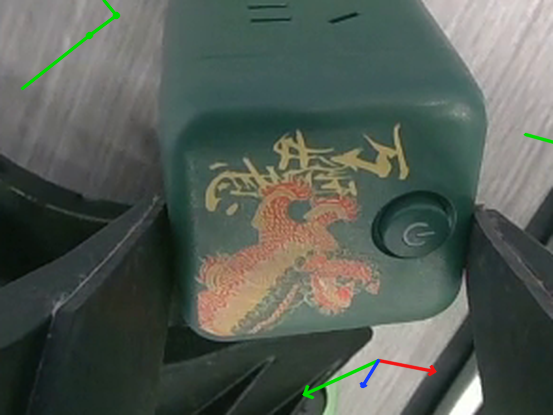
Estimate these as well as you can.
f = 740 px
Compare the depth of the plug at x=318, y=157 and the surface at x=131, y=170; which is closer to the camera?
The plug at x=318, y=157 is nearer the lens.
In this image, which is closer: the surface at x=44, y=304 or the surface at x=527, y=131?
Going with the surface at x=44, y=304.
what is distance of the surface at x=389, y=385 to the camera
About 315mm.
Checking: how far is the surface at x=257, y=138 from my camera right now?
118mm.
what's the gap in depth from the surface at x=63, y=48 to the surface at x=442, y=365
By about 50mm.
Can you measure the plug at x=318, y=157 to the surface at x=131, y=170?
Best guess: 171mm.
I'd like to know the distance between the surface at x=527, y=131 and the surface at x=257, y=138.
My estimate is 172mm.
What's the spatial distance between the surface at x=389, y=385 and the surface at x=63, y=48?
Roughly 187mm.
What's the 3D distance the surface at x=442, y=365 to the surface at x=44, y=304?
Around 245mm, point to point.
